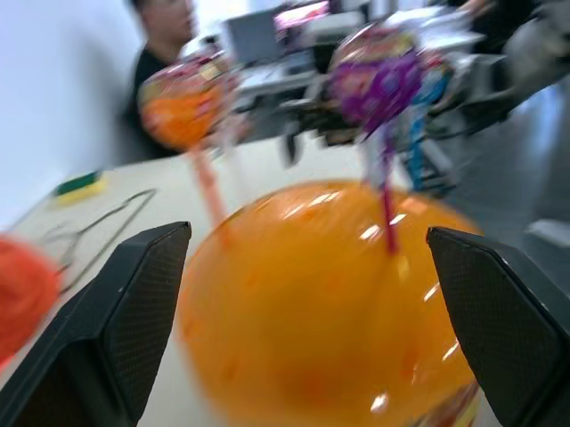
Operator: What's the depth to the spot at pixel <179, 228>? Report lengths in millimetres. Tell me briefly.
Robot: From where the picture was taken, the spot at pixel <179, 228> is about 97 millimetres away.
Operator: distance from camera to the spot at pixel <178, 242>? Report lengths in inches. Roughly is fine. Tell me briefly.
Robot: The spot at pixel <178, 242> appears at a camera distance of 4 inches.
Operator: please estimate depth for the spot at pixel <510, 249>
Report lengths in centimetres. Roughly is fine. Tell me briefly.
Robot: The spot at pixel <510, 249> is at a depth of 8 centimetres.
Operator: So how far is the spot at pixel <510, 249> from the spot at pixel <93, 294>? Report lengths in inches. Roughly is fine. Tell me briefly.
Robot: From the spot at pixel <510, 249> to the spot at pixel <93, 294> it is 3 inches.
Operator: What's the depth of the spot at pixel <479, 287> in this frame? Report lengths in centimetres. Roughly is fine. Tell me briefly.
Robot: The camera is separated from the spot at pixel <479, 287> by 8 centimetres.
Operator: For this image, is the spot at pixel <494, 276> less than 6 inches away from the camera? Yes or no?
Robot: Yes.
